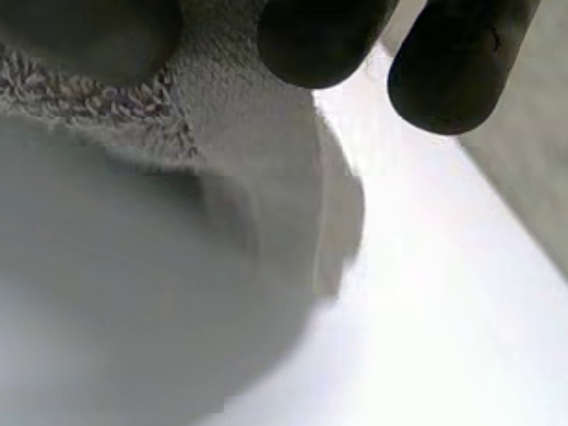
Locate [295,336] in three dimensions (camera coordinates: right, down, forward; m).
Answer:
(0.005, 0.062, 0.383)

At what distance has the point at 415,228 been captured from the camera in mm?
526

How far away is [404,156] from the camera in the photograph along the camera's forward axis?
58.6cm

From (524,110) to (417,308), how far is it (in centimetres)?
26.3

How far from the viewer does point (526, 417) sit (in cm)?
47.5

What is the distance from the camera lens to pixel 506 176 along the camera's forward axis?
66.1 cm

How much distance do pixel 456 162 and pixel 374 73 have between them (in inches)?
4.13

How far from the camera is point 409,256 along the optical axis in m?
0.499

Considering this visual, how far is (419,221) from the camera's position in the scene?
0.536 meters

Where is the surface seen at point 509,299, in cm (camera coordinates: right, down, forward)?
(16.4, 6.2, 55.7)

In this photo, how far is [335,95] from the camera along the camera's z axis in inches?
22.51

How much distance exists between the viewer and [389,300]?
451 mm

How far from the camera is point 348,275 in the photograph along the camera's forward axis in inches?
17.22

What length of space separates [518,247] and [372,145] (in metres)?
0.161

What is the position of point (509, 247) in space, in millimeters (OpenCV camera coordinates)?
(180, 26, 611)

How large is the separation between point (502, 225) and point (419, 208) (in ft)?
0.380
